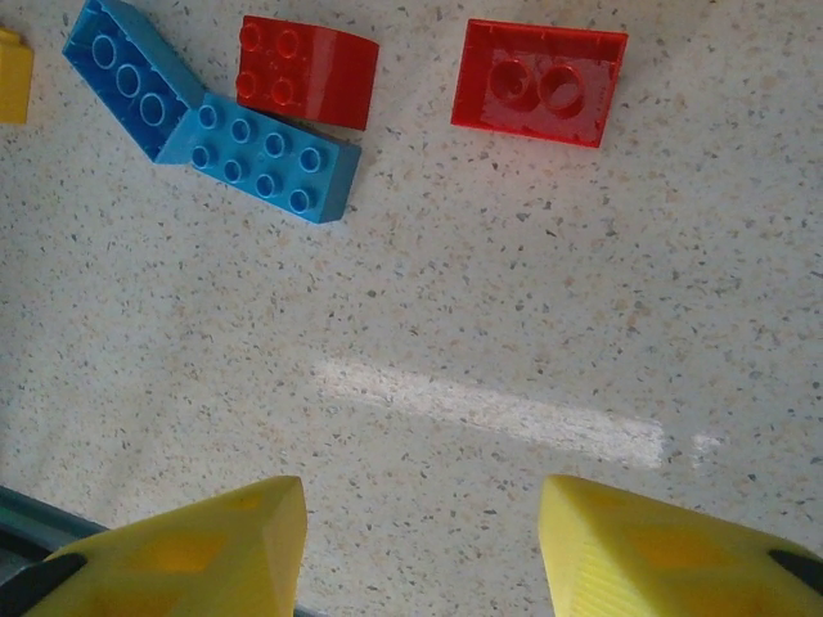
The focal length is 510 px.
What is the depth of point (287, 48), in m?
0.179
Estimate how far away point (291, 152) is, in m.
0.191
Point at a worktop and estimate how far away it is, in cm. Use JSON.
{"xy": [515, 323], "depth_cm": 19.9}
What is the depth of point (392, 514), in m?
0.244
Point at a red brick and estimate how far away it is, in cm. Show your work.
Position in the image: (310, 71)
Endpoints: (240, 61), (372, 83)
Apparent span = √((372 − 240)² + (83 − 61)²) = 134 px
True span ≈ 5.0 cm
Distance = focal length × true span / apparent span = 510 × 5.0 / 134 = 19.0 cm
